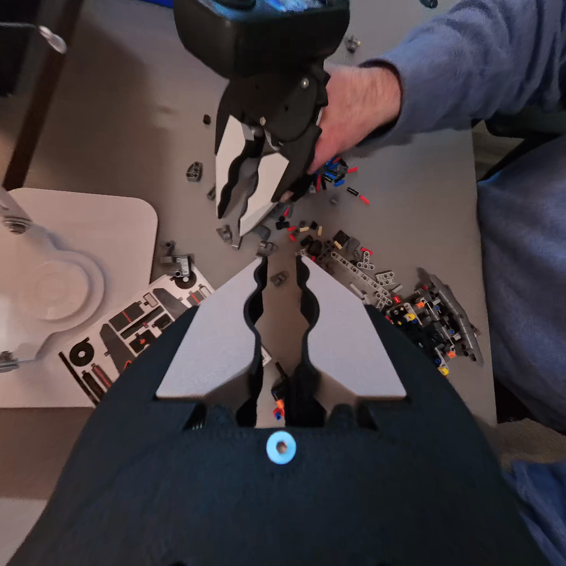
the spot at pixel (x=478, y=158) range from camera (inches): 53.1
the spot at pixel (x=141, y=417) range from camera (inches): 2.3
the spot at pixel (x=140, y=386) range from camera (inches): 2.6
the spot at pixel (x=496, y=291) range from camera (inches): 12.0
